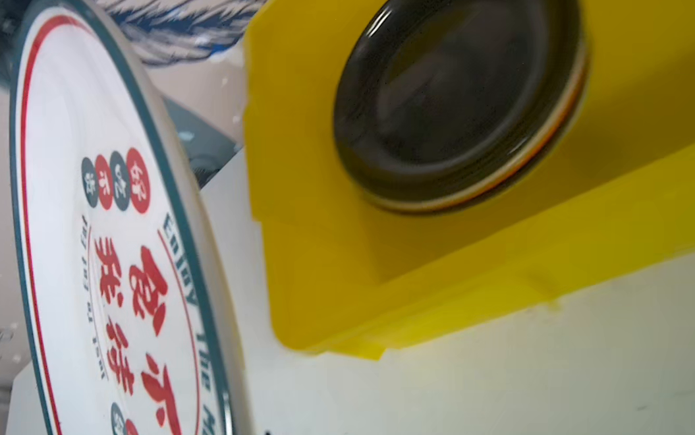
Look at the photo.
Input: Depth reading at the black plate @ (456, 73)? In centimeters, please.
Output: From the lens, the black plate @ (456, 73) is about 27.6cm away.
Input: is the surface at (280, 64) more distant from the lens than the surface at (23, 52)
Output: yes
Input: Tell me the distance from the camera to the surface at (485, 323). In centimeters, please.
Output: In this image, the depth of the surface at (485, 323) is roughly 26.9cm.
Input: I want the one farther from the camera, the surface at (128, 379) or the surface at (400, 101).
Output: Of the surface at (128, 379) and the surface at (400, 101), the more remote from the camera is the surface at (400, 101).
